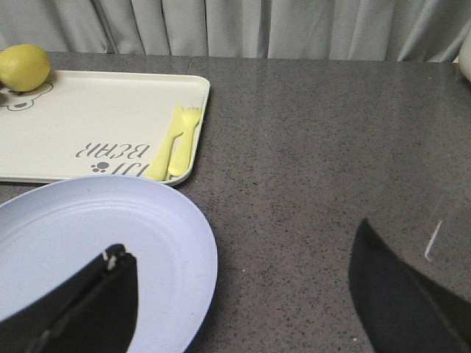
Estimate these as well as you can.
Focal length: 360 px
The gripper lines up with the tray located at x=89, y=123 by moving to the left.
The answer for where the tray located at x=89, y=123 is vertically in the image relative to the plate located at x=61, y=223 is up.
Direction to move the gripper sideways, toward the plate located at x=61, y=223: left.
